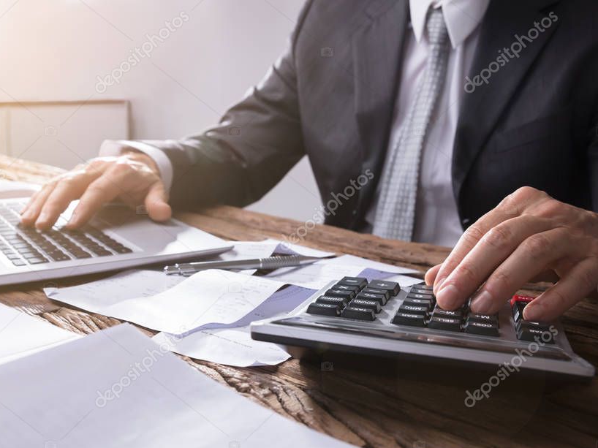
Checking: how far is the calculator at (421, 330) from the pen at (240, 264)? About 225 mm, straight-line.
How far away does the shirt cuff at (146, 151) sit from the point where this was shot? Around 947 mm.
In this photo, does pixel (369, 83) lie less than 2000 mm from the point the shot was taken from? yes
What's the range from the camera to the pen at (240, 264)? Somewhere near 695 mm.
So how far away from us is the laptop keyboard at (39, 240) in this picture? About 732 mm from the camera.
